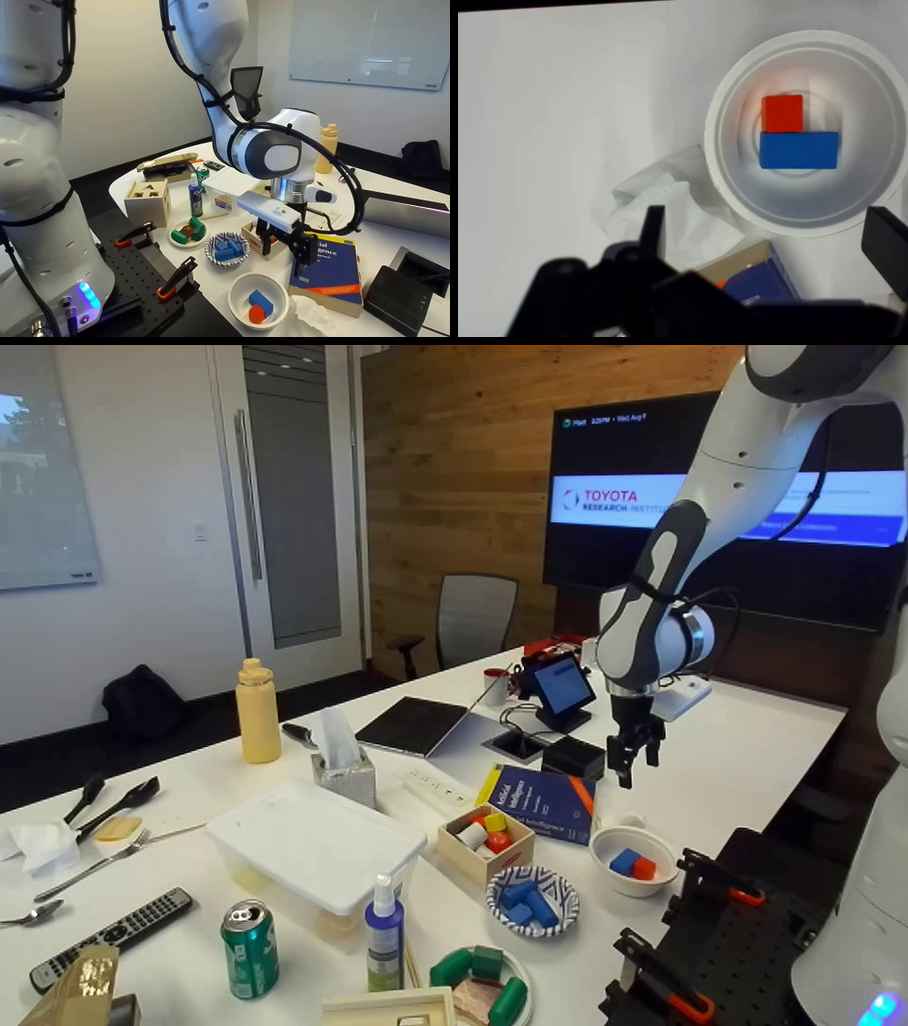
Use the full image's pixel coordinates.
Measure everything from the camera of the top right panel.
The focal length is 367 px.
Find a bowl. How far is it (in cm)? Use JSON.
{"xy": [872, 141], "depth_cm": 29.9}
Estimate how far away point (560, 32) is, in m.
0.341
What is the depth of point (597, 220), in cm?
37.0
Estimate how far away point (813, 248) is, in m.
0.354
